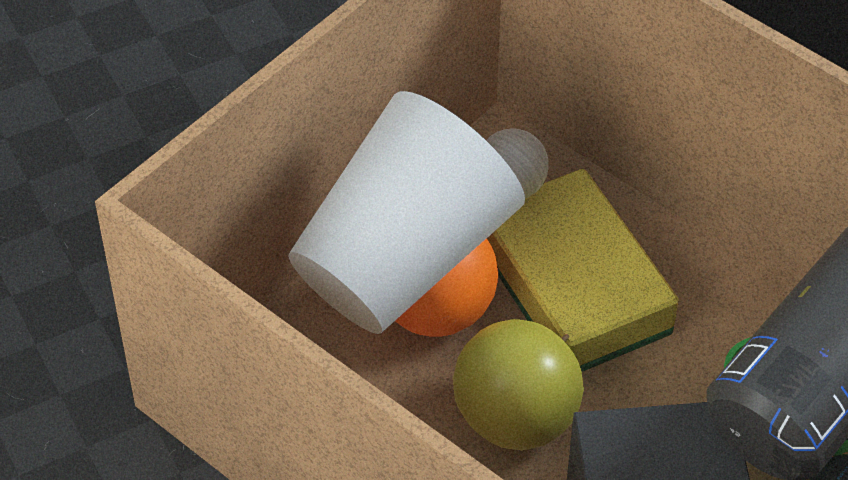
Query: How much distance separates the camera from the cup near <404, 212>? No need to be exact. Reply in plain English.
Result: Measured from the camera, the cup near <404, 212> is 980 millimeters away.
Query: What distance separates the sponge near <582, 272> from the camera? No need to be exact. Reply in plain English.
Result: The camera sees the sponge near <582, 272> at a depth of 1086 millimeters.
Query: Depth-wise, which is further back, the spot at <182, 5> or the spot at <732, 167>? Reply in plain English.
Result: As for the spot at <182, 5> and the spot at <732, 167>, the farther away is the spot at <182, 5>.
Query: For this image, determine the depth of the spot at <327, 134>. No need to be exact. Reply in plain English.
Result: The distance between the lens and the spot at <327, 134> is 1065 millimeters.
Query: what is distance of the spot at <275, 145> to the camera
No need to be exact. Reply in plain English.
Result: The range from the camera to the spot at <275, 145> is 1029 millimeters.
